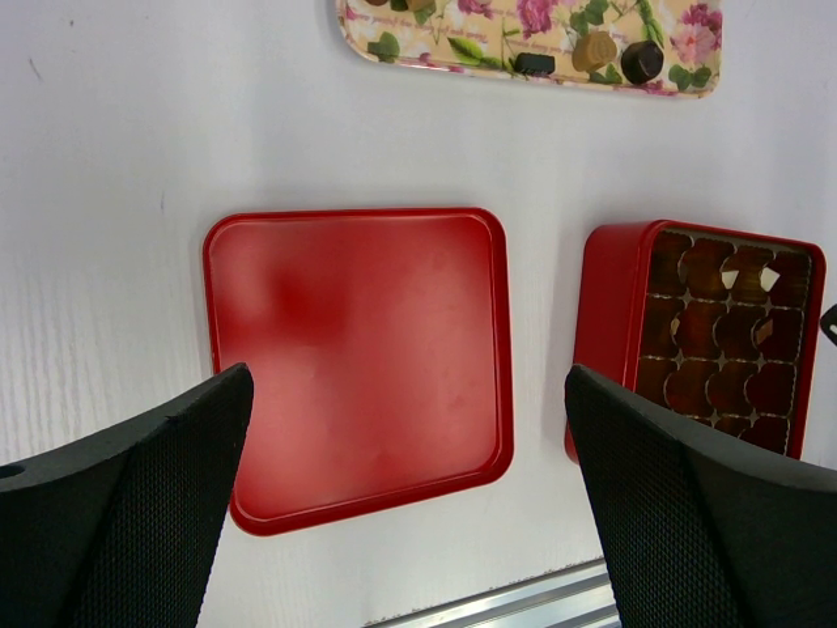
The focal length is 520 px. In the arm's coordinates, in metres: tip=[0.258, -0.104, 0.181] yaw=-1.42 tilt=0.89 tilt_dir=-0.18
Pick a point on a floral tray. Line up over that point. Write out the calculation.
Floral tray: at (454, 35)
Spot straight below the gripper: (308, 333)
Offset right in the picture ≈ 0.091 m
Offset up in the picture ≈ 0.183 m
Picture right, in the arm's axes = (cos(yaw), sin(yaw)) = (cos(-1.42), sin(-1.42)) = (0.150, -0.989)
Picture up, in the arm's axes = (-sin(yaw), cos(yaw)) = (0.989, 0.150)
Move = offset right · picture right + offset up · picture up = 0.091 · (0.150, -0.989) + 0.183 · (0.989, 0.150) = (0.195, -0.063) m
New position = tip + move = (0.258, -0.104) + (0.195, -0.063) = (0.453, -0.167) m
Length of the move = √(0.195² + (-0.063)²) = 0.205 m
Already lined up (within 0.02 m)? 0.205 ≥ 0.02, so no
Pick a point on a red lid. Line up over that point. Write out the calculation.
Red lid: at (364, 319)
Spot straight below the gripper: (308, 333)
Offset right in the picture ≈ 0.034 m
Offset up in the picture ≈ 0.007 m
Picture right, in the arm's axes = (cos(yaw), sin(yaw)) = (cos(-1.42), sin(-1.42)) = (0.150, -0.989)
Picture up, in the arm's axes = (-sin(yaw), cos(yaw)) = (0.989, 0.150)
Move = offset right · picture right + offset up · picture up = 0.034 · (0.150, -0.989) + 0.007 · (0.989, 0.150) = (0.012, -0.033) m
New position = tip + move = (0.258, -0.104) + (0.012, -0.033) = (0.270, -0.137) m
Length of the move = √(0.012² + (-0.033)²) = 0.035 m
Already lined up (within 0.02 m)? 0.035 ≥ 0.02, so no
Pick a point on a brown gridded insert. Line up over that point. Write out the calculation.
Brown gridded insert: at (722, 336)
Spot straight below the gripper: (308, 333)
Offset right in the picture ≈ 0.290 m
Offset up in the picture ≈ -0.009 m
Picture right, in the arm's axes = (cos(yaw), sin(yaw)) = (cos(-1.42), sin(-1.42)) = (0.150, -0.989)
Picture up, in the arm's axes = (-sin(yaw), cos(yaw)) = (0.989, 0.150)
Move = offset right · picture right + offset up · picture up = 0.290 · (0.150, -0.989) + (-0.009) · (0.989, 0.150) = (0.035, -0.288) m
New position = tip + move = (0.258, -0.104) + (0.035, -0.288) = (0.293, -0.392) m
Length of the move = √(0.035² + (-0.288)²) = 0.290 m
Already lined up (within 0.02 m)? 0.290 ≥ 0.02, so no
